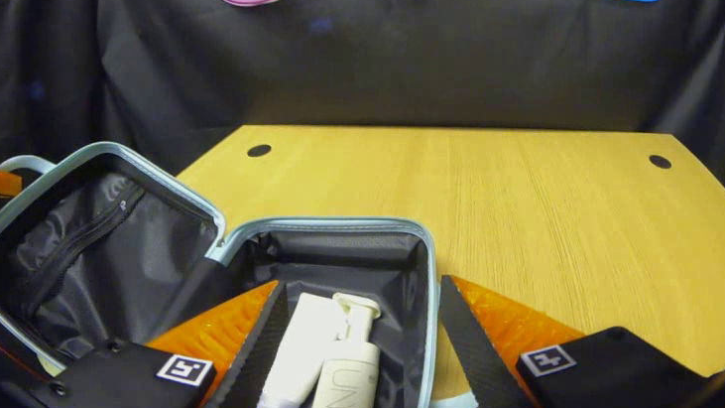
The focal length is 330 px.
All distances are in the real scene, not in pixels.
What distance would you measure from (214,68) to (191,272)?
58.9cm

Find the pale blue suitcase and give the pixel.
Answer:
(201, 252)

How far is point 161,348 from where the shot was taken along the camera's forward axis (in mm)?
83

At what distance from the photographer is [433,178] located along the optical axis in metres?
0.53

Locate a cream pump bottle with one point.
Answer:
(345,382)

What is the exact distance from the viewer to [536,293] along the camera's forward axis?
0.32 m

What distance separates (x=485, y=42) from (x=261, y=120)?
0.55 meters

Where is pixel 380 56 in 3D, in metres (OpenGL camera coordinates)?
(0.038, 0.336, -0.577)

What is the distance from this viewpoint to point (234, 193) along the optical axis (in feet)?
1.80

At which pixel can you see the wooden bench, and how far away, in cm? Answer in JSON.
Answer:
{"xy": [567, 223], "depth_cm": 40.3}

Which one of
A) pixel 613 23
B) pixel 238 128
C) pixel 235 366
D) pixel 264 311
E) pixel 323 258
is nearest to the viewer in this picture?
pixel 235 366

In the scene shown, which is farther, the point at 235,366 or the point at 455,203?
the point at 455,203

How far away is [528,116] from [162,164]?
998mm

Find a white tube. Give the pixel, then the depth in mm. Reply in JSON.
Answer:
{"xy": [302, 354], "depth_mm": 279}

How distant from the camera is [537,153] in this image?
56.0cm

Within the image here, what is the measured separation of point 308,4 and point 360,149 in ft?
1.18

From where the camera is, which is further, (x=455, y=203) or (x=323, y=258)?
(x=455, y=203)

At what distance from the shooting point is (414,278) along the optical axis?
0.33 m

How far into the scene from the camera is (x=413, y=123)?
0.68 meters

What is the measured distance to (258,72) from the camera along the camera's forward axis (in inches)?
24.95

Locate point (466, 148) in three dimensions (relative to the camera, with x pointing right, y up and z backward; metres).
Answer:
(0.206, 0.119, -0.593)
